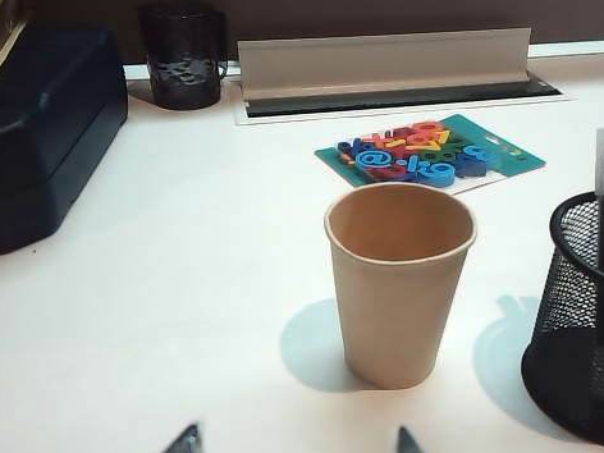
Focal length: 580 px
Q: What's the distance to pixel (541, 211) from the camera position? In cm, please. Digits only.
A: 45.6
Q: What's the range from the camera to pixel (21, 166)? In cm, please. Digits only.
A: 40.9
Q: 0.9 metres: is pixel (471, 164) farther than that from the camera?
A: no
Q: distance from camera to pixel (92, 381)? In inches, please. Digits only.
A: 12.9
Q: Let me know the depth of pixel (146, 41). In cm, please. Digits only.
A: 62.1
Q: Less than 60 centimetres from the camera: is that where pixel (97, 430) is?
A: yes
